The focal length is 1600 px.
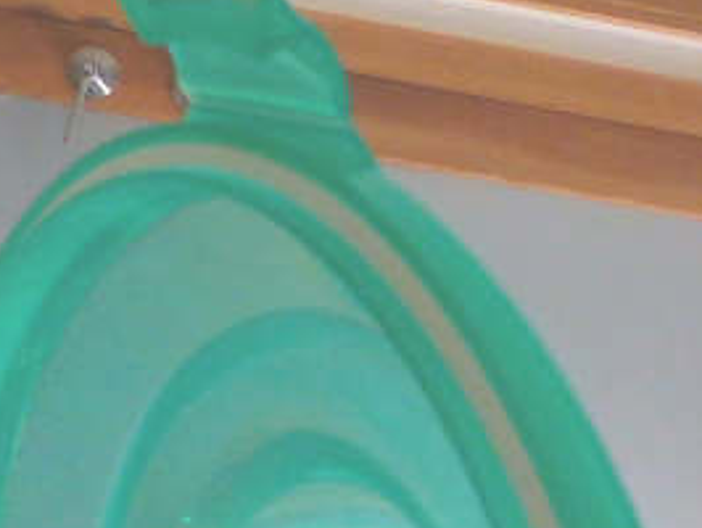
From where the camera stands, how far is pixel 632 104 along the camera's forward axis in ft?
7.688

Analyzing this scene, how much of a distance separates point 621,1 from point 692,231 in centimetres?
37.3

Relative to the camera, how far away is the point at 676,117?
234.0cm

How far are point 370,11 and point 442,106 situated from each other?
176 mm

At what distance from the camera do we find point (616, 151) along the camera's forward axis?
7.693ft

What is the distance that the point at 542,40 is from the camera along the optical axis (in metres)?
2.302

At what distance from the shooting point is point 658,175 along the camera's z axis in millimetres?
2342

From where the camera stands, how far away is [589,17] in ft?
7.143

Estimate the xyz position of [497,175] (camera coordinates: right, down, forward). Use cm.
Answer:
(21.4, -13.0, 234.4)

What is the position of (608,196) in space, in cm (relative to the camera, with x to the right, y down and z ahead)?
(37.3, -9.8, 233.9)

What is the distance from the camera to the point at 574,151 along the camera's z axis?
92.36 inches

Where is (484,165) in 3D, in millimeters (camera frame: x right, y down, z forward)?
(195, -145, 2344)

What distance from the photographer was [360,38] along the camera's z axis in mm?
2358

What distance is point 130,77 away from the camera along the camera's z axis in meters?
2.254
